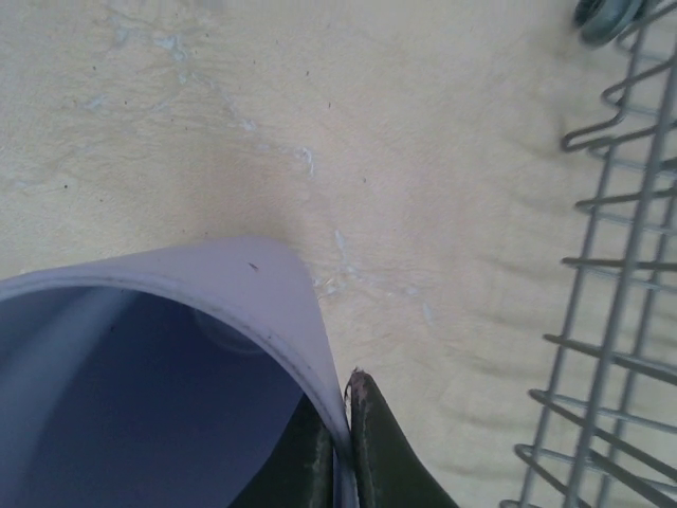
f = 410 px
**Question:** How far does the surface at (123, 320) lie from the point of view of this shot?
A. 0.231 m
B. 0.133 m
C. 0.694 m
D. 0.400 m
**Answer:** B.

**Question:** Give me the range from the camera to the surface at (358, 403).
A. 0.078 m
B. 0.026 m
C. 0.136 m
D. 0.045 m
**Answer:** A.

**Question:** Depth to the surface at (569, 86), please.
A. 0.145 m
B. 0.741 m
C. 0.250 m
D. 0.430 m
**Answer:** C.

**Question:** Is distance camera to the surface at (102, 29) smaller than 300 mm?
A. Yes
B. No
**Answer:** A.

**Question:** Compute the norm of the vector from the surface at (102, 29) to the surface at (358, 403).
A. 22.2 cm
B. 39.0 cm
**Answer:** A.

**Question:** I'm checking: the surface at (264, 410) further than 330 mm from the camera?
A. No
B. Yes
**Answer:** A.

